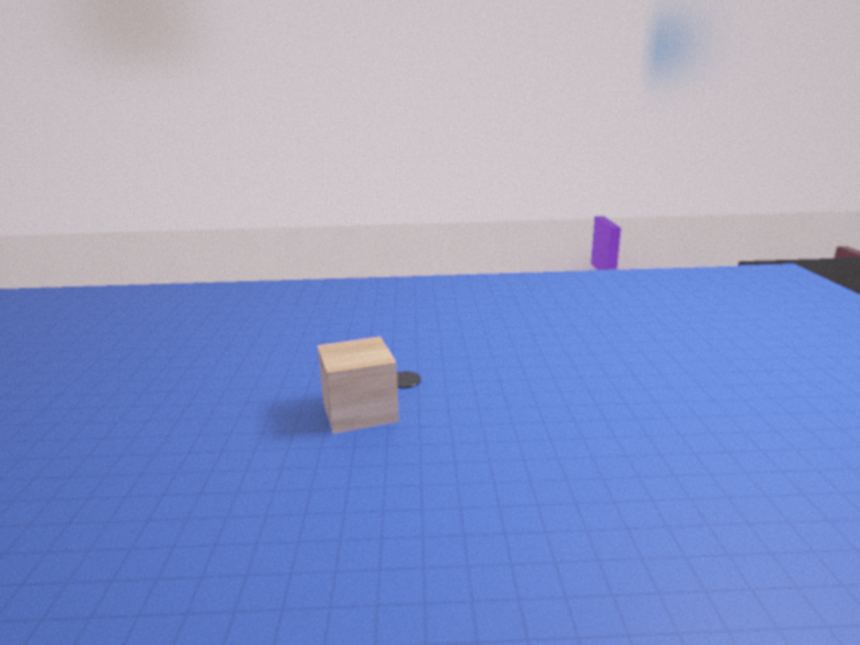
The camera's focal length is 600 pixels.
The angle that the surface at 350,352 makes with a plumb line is 90°.
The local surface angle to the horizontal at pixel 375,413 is 90°.
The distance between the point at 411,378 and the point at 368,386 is 7.2 cm.
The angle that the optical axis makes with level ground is 22°.
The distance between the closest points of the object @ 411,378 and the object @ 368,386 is 0.9 cm.
